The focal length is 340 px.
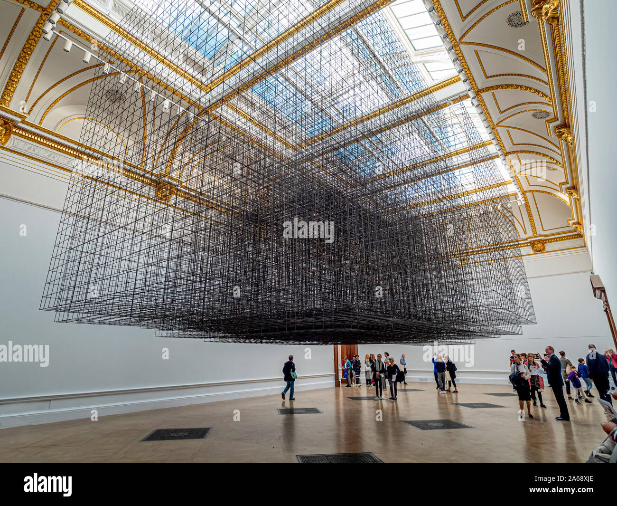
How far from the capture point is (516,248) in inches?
555

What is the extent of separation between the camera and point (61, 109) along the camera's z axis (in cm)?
832

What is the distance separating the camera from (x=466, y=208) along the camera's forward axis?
10570 mm

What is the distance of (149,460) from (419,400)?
25.5 feet

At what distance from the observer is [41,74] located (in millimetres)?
7562

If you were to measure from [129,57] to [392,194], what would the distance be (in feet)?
21.8

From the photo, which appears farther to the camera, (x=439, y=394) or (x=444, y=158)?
(x=439, y=394)

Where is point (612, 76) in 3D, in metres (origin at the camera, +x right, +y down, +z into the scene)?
(1.84, -1.07, 2.07)

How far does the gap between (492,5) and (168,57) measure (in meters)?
6.75

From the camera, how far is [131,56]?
304 inches

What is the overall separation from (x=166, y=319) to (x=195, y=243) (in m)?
1.86

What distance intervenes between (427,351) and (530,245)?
272 inches

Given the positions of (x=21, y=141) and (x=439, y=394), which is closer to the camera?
(x=21, y=141)

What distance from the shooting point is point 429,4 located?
625cm

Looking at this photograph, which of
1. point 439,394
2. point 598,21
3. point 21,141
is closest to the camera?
point 598,21

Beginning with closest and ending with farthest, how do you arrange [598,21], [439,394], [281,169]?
[598,21], [281,169], [439,394]

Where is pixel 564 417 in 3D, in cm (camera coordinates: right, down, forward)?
(463, 298, 620)

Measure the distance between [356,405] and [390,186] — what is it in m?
5.70

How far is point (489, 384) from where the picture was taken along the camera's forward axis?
49.2 ft

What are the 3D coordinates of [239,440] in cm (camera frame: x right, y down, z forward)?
(-105, 285, 521)

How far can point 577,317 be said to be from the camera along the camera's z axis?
13.6 m

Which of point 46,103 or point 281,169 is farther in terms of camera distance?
point 46,103

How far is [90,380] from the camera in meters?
7.90
